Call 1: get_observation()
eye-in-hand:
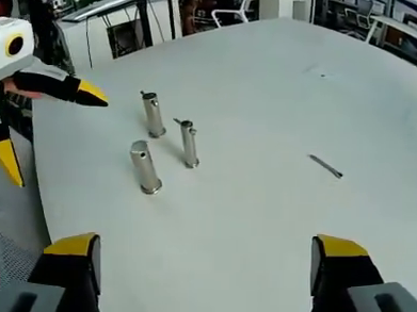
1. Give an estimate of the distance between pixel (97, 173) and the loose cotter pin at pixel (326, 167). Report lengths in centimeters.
30.4
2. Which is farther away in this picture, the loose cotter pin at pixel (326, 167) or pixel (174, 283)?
loose cotter pin at pixel (326, 167)
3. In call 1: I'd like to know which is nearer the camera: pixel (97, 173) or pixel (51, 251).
pixel (51, 251)
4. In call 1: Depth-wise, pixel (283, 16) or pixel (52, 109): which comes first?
pixel (52, 109)
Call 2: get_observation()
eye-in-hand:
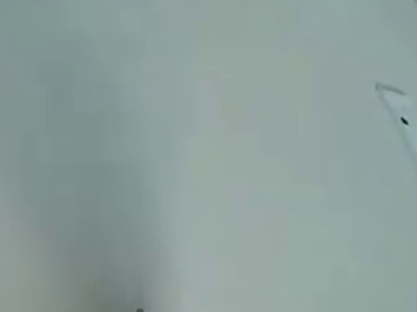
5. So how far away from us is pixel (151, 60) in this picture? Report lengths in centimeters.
19.9
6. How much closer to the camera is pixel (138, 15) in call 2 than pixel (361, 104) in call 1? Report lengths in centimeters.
14.8
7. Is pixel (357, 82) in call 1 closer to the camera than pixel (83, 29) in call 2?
no
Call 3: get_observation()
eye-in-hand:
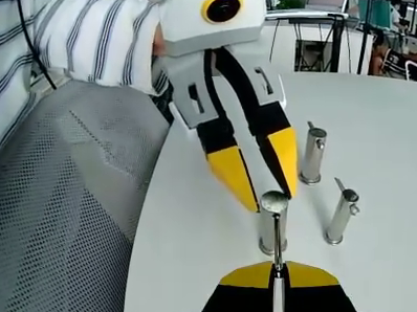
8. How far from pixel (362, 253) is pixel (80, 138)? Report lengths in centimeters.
34.2
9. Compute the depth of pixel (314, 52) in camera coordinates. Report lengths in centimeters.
212.1
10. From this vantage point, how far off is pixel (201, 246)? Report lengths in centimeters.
19.9
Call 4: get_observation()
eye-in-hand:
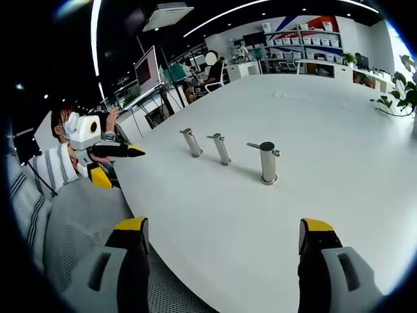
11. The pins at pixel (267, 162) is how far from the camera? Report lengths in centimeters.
17.3
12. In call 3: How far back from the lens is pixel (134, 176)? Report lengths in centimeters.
30.6
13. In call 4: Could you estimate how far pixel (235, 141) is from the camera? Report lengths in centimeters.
31.1
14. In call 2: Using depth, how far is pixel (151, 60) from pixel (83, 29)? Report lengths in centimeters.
5.1
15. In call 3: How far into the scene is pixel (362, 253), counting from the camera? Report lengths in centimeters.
15.1
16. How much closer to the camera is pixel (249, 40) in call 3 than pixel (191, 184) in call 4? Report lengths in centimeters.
9.0
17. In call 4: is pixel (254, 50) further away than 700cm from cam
no
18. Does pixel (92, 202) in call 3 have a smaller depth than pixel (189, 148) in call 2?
no
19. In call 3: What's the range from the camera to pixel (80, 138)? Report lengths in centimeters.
25.6
